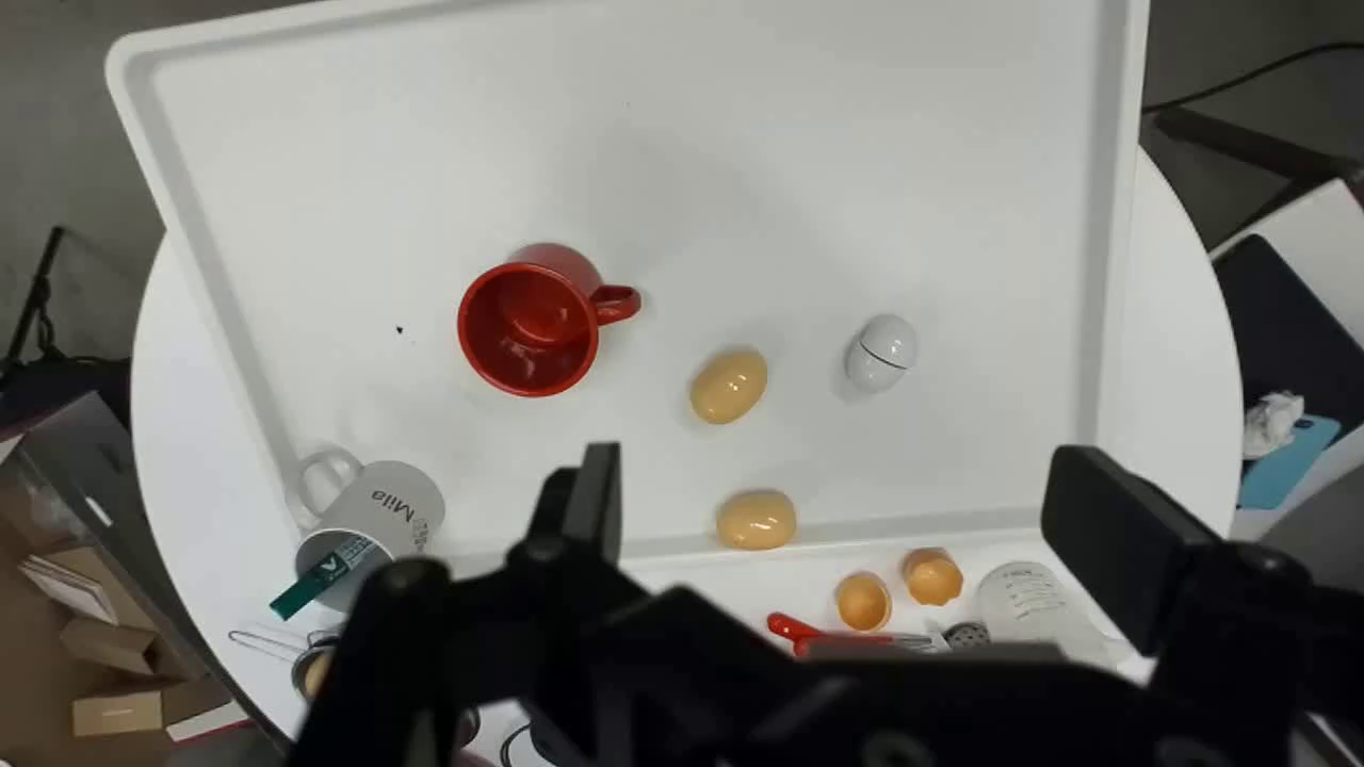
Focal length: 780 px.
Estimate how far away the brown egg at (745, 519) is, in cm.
63.0
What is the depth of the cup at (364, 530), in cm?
59.0
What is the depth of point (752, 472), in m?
0.633
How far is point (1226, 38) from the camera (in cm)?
118.9
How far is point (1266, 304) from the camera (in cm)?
81.6
